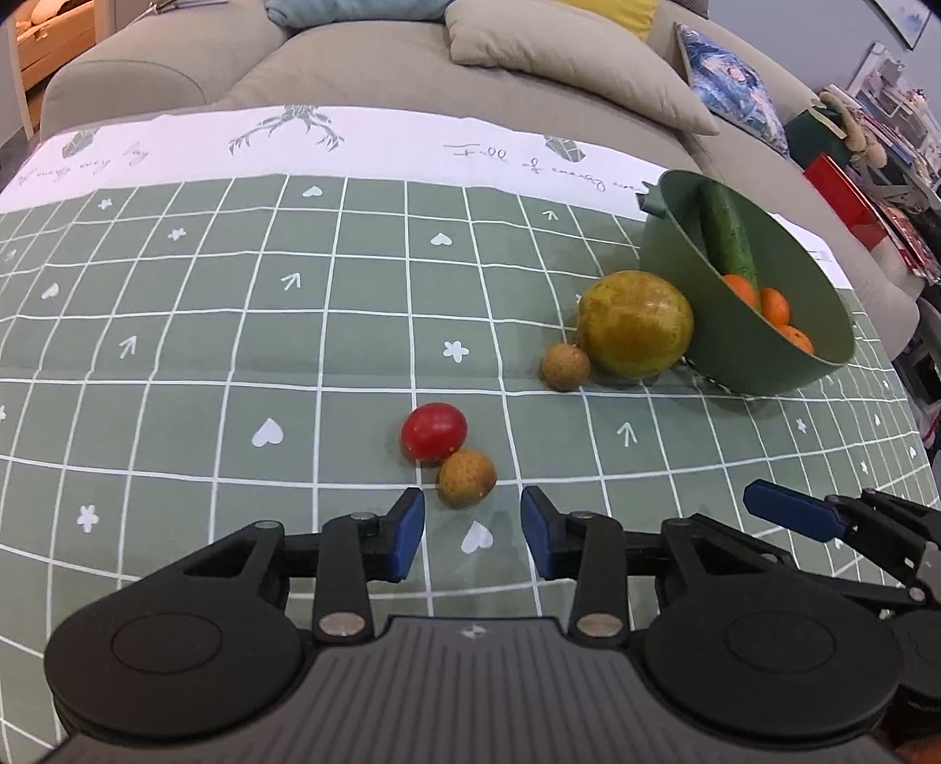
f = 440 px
Which one is deeper in the image, the brown longan or the red tomato?
Answer:
the brown longan
Find the real distance, not the image one, between the large yellow-green pear at (634, 324) and the green checked tablecloth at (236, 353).
Answer:
~213 mm
Can you see whether the green checked tablecloth or the green bowl is farther from the camera?
Answer:
the green bowl
Measured side to side, is the brown longan larger than 10 mm? Return a boolean.
Answer:
true
